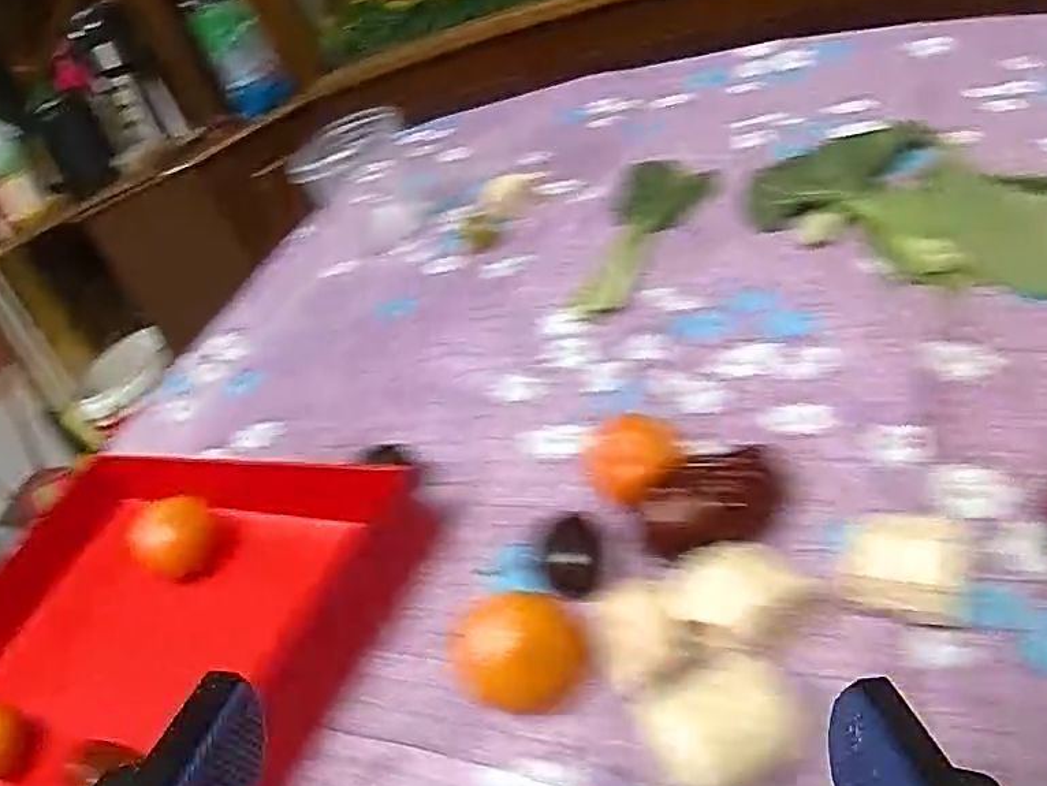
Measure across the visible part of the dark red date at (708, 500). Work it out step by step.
Physical size ~ 4.9 cm
Edge pixels: (634, 518), (784, 482)
Size in pixels = sqrt((784 - 634)**2 + (518 - 482)**2) = 154 px
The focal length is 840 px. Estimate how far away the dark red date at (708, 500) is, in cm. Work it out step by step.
Depth = focal length * physical size / size in pixels = 840 * 4.9 / 154 = 26.7 cm
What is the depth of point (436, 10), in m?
1.329
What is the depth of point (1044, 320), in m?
0.286
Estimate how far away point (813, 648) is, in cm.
22.3
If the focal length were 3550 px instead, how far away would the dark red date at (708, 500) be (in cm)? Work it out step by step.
Depth = focal length * physical size / size in pixels = 3550 * 4.9 / 154 = 113.0 cm
